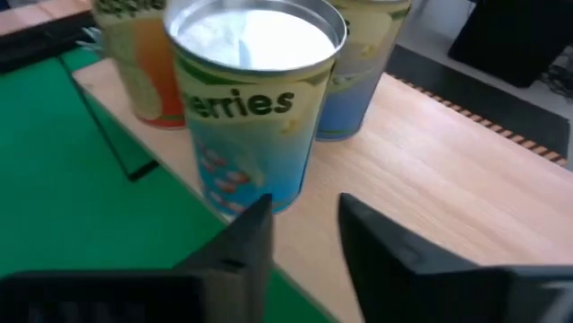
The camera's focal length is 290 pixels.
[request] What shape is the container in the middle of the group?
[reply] Cylinder
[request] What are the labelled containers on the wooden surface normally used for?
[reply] Storing food
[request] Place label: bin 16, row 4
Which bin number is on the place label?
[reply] 16
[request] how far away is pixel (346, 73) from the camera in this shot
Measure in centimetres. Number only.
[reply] 16.4
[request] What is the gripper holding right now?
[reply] Nothing
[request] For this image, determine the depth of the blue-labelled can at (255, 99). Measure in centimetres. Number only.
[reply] 9.9
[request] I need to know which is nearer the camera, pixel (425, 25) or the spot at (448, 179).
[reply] spot at (448, 179)
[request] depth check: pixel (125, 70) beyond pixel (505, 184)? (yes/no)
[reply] no
